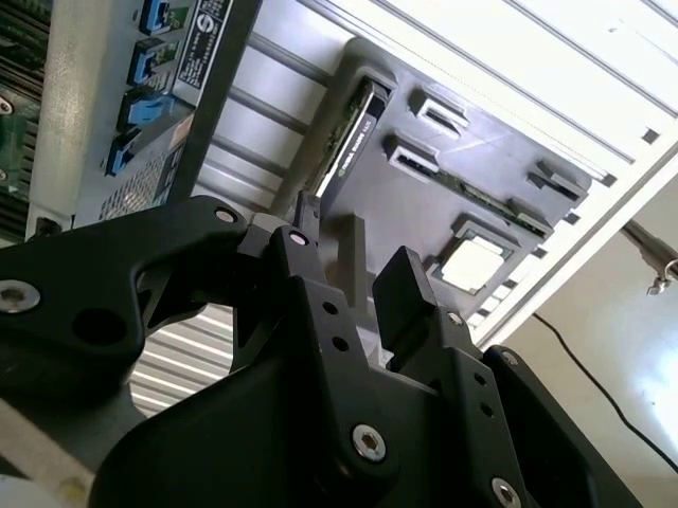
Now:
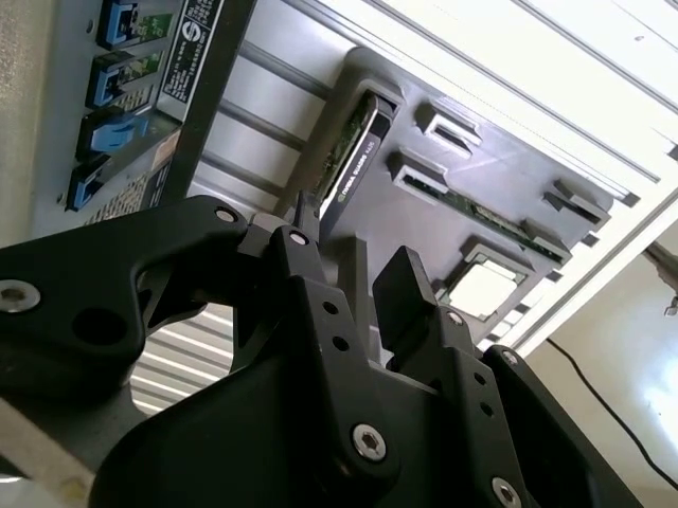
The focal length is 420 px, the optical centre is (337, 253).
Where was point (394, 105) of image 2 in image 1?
[389, 90]
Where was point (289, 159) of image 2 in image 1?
[293, 142]
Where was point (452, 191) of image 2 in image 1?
[443, 170]
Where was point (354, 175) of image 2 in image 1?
[353, 151]
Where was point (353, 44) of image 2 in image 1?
[352, 35]
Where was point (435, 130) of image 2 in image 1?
[427, 114]
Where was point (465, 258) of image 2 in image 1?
[456, 235]
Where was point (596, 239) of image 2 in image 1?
[578, 218]
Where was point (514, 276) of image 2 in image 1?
[501, 251]
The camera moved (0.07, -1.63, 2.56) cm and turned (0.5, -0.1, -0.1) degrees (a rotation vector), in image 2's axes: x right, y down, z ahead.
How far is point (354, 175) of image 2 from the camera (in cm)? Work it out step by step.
Same point in image 1: (353, 151)
Lens distortion: small
Without the rotation = (353, 151) rotated by (-0.5, 0.1, 0.1) degrees = (354, 155)
Disparity in y = 155 - 175 = -20 px
Pixels from centre = 155 - 253 = -98 px
Depth = (focal length * move down - pixels from centre * move ahead) / disparity = (420 * (-1.63) - (-98) * 2.56) / (-20) = (-684.6 - (-250.88)) / (-20) = -433.72 / (-20) = 21.7 cm
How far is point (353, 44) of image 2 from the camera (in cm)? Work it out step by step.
Same point in image 1: (352, 35)
Lens distortion: small
Without the rotation = (352, 35) rotated by (-0.5, 0.1, 0.1) degrees = (353, 40)
Disparity in y = 40 - 44 = -4 px, too small to triangulate
Estimated depth: about 25.6 cm
